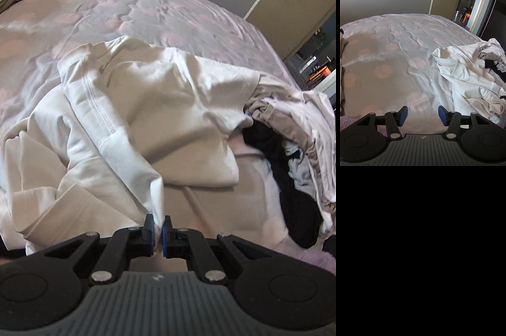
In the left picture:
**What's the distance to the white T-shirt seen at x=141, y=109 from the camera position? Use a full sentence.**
The white T-shirt seen at x=141, y=109 lies at roughly 27.5 cm from the camera.

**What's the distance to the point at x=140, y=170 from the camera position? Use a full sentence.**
The point at x=140, y=170 lies at roughly 13.9 cm from the camera.

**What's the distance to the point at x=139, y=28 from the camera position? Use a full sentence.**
The point at x=139, y=28 lies at roughly 41.8 cm from the camera.

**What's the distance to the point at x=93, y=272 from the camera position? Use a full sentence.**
The point at x=93, y=272 lies at roughly 5.4 cm from the camera.

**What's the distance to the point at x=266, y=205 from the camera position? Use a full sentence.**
The point at x=266, y=205 lies at roughly 32.1 cm from the camera.

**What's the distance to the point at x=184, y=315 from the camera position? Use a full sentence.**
The point at x=184, y=315 lies at roughly 3.9 cm from the camera.

